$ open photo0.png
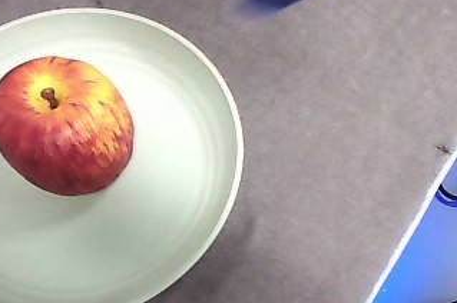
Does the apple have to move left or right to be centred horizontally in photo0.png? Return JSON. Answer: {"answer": "right"}
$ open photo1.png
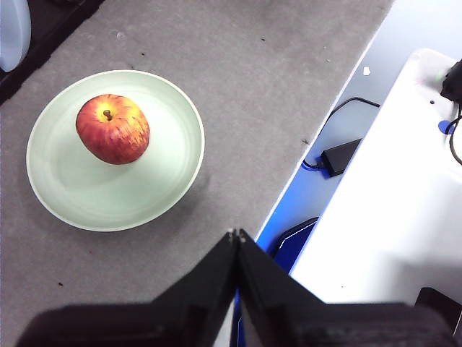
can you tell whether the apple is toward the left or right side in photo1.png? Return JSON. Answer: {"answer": "left"}
